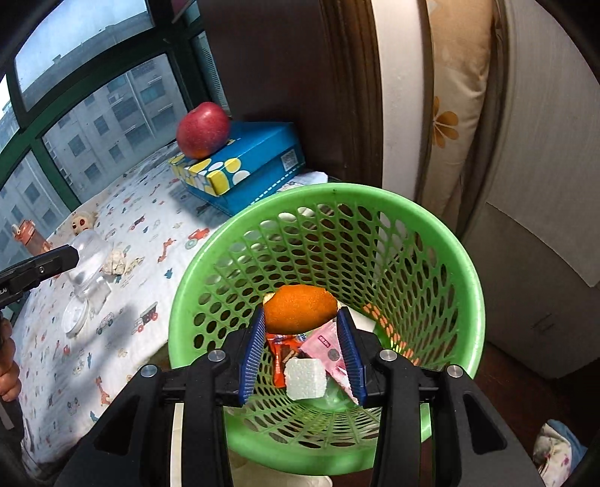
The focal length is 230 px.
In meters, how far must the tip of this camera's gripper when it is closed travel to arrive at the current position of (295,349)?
0.212

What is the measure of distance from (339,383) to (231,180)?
32.3 cm

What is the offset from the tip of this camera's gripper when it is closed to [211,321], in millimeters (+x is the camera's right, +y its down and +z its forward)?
(-93, 33, 93)

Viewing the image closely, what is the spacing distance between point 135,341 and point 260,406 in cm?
18.1

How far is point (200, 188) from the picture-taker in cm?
30.5

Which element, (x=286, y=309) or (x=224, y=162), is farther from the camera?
(x=224, y=162)

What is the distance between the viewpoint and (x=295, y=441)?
5.04 inches

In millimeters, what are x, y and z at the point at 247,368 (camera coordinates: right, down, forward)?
(-19, 42, 77)

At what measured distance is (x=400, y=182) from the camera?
20.37 inches

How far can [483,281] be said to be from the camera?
0.467 metres

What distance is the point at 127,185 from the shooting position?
2.026 ft

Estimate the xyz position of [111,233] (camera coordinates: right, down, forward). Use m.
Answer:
(-0.469, -0.053, 0.432)

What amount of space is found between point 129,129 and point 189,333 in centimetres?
85.4

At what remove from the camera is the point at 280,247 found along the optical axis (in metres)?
0.296

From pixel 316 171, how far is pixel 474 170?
0.542 meters

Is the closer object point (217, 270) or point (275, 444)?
point (275, 444)

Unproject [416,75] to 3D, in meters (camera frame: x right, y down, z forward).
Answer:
(0.253, -0.387, 0.335)

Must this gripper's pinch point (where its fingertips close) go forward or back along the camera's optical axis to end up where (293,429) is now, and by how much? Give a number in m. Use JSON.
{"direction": "forward", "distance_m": 0.031}

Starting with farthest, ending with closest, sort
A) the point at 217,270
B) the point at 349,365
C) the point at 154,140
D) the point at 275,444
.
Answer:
the point at 154,140
the point at 217,270
the point at 275,444
the point at 349,365

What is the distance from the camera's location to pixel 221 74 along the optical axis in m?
0.339

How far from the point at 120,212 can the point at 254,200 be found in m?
0.461

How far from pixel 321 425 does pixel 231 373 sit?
0.613 ft

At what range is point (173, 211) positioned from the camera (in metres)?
0.403

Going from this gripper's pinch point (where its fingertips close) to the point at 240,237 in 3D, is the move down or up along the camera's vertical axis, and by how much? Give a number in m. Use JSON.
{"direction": "up", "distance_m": 0.056}

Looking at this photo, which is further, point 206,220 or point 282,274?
point 206,220

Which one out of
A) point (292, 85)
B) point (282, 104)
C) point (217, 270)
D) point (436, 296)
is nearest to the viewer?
point (436, 296)

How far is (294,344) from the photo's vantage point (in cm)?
31.9
